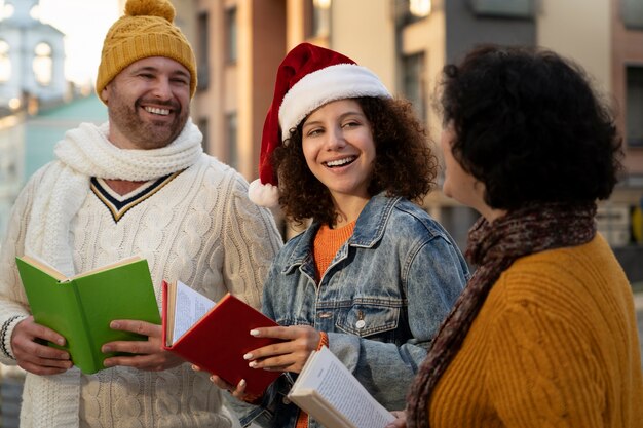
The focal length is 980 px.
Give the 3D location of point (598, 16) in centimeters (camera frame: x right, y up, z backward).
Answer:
(523, 372, -1850)

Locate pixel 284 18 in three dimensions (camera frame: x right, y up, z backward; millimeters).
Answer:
(-982, 5109, -25656)

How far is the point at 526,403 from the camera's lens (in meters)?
1.81

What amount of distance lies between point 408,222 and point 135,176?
3.80 ft

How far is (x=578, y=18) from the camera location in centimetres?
1836

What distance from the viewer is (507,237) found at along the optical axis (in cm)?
191

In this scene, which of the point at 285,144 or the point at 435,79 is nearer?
the point at 435,79

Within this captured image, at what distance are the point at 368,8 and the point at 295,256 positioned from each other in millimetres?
17377

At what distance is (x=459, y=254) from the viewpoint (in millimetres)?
2768

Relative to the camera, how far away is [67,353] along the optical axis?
10.0 feet

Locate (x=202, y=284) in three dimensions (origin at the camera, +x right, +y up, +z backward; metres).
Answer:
(-0.41, -0.25, -3.43)

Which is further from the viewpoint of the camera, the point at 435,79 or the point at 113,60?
the point at 113,60

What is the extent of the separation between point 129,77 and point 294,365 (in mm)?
1540

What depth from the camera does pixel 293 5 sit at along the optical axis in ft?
76.8

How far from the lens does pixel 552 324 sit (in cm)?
179

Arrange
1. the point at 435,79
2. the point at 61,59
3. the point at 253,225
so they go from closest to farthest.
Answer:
the point at 435,79, the point at 253,225, the point at 61,59

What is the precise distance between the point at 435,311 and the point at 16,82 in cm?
4275

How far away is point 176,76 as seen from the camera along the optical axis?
361 cm

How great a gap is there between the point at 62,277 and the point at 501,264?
4.70ft

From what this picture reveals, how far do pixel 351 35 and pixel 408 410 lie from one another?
61.1ft

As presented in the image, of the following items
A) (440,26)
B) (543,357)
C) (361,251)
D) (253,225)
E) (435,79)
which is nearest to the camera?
(543,357)

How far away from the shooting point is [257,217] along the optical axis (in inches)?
139

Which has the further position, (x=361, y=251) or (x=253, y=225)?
(x=253, y=225)
